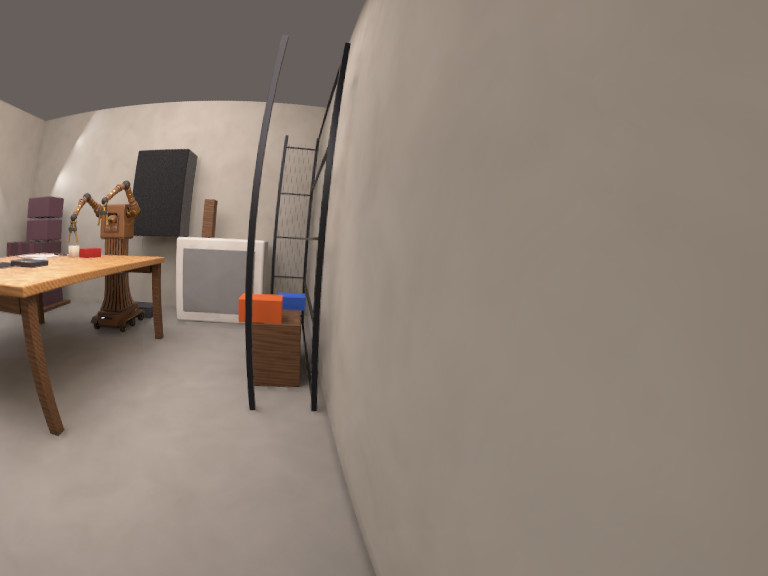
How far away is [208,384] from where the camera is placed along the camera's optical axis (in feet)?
5.862

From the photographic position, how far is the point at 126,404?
128.8 cm

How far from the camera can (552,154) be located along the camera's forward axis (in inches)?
9.72

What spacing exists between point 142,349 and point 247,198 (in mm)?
2230

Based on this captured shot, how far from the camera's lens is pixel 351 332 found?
1.108 meters

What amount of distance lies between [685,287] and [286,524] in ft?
4.080

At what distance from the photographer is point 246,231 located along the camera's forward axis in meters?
3.581

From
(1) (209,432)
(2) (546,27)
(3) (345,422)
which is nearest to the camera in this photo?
(2) (546,27)

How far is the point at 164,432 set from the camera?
46.55 inches

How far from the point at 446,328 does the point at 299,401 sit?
63.99 inches

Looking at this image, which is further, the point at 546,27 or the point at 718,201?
the point at 546,27

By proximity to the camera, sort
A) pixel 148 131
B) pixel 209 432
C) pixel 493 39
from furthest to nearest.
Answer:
pixel 148 131 > pixel 209 432 > pixel 493 39

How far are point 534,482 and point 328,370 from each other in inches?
61.64

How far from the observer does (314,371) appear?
1.670 meters

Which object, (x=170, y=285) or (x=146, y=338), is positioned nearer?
(x=146, y=338)

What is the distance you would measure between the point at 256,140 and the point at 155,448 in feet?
11.785

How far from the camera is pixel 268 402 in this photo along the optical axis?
1723mm

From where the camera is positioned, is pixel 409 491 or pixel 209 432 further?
pixel 209 432

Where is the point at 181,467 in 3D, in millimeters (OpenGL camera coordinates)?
(-886, -785, -992)

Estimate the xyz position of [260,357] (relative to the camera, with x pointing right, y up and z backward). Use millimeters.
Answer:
(-806, -454, -1879)

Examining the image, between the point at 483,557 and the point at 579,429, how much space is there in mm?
243

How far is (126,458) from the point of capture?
0.903 m

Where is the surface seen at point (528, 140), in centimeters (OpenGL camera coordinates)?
(15.3, 15.6, -27.8)
